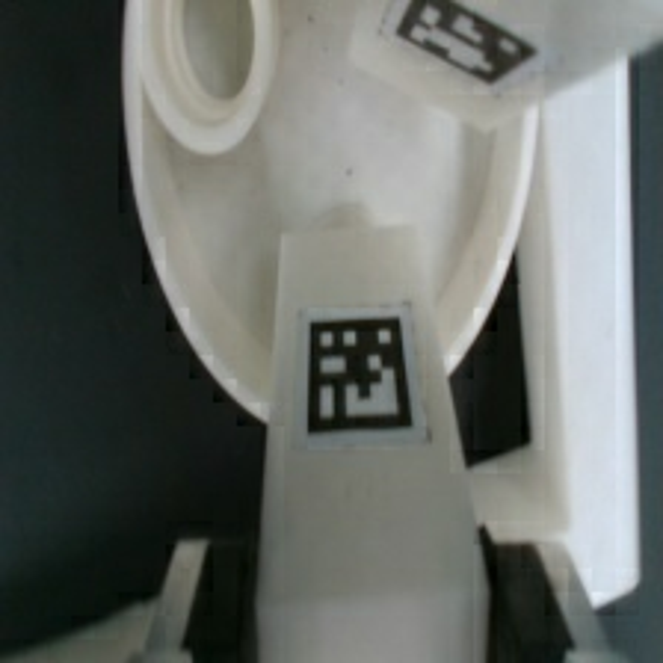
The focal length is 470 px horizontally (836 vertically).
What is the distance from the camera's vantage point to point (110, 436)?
16.8 cm

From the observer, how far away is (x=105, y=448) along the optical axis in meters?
0.17

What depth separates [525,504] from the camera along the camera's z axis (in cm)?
13.4

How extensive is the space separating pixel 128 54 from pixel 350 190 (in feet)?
0.21

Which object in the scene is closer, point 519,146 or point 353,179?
point 519,146

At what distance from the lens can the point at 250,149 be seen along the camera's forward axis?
139 millimetres

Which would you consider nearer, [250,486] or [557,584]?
[557,584]

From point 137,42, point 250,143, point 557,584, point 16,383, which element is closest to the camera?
point 557,584

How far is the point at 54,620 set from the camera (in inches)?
7.30

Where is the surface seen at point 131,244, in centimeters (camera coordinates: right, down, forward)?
(-6.7, -1.5, 15.3)

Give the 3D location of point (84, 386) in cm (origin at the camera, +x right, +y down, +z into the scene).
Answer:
(-8.8, 1.2, 16.4)

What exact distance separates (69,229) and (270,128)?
70mm

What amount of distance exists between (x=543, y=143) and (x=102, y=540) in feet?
0.55

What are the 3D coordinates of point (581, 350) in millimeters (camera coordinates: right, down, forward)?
(69, 4, 132)

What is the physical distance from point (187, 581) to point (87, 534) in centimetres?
12.5

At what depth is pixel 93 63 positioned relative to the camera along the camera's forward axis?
0.464 ft

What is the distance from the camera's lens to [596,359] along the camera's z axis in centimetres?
13.3

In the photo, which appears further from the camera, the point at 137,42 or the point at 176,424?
the point at 176,424

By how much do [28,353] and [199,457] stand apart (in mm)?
61

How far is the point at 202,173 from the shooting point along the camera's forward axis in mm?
138

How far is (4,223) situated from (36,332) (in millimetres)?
22

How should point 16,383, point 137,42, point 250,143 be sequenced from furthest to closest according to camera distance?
point 16,383, point 250,143, point 137,42

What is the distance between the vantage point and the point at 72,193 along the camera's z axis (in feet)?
0.49
